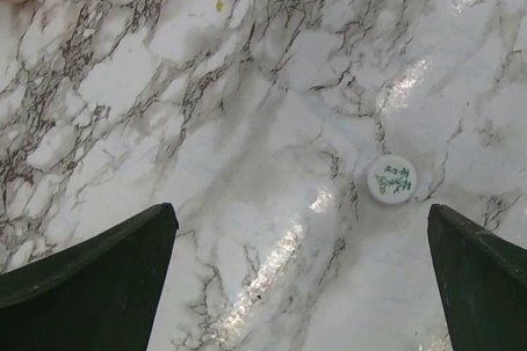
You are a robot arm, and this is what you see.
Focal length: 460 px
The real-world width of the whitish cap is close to 1 inch.
